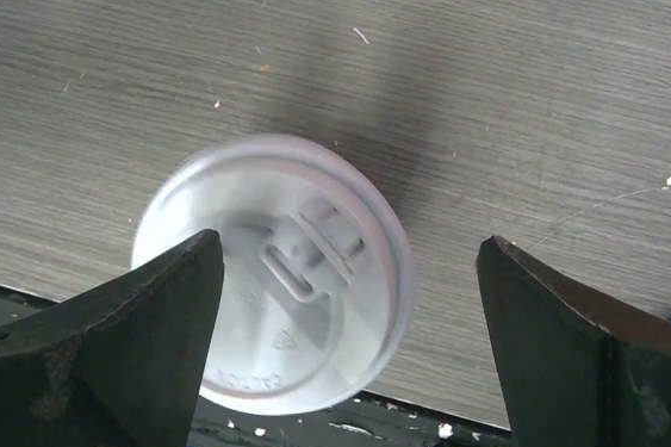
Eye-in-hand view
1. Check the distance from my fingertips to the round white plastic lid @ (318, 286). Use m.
Around 0.014 meters.
